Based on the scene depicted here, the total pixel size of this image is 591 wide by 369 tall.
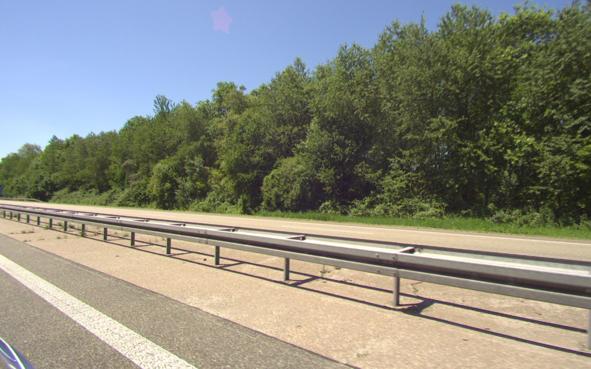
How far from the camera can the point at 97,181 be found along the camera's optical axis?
7515cm

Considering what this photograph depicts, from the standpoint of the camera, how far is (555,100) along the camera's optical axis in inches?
900

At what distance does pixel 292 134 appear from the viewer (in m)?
38.8

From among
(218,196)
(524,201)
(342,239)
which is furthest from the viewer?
(218,196)

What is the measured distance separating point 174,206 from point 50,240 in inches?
1607

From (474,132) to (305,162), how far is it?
1438cm

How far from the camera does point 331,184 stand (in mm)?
31661

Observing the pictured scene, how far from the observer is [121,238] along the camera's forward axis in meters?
11.5

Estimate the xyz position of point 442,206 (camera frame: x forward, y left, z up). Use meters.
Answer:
(26.29, -11.10, -1.62)

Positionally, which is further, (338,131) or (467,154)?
(338,131)

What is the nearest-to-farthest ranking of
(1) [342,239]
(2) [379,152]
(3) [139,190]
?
(1) [342,239] < (2) [379,152] < (3) [139,190]

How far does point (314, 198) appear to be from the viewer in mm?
33099

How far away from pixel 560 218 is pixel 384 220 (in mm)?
10863

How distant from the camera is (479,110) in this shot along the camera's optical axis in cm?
2727

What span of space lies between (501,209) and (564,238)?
723 cm

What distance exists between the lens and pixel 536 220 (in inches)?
872

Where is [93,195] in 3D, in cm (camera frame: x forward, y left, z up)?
(7840, 4548, -237)

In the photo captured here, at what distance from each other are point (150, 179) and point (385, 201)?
143 feet

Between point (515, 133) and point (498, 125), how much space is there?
136 cm

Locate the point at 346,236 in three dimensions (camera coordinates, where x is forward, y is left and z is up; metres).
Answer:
(14.25, -2.08, -2.09)

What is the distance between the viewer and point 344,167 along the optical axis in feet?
104

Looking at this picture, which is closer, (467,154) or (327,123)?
(467,154)

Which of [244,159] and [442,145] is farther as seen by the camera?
[244,159]
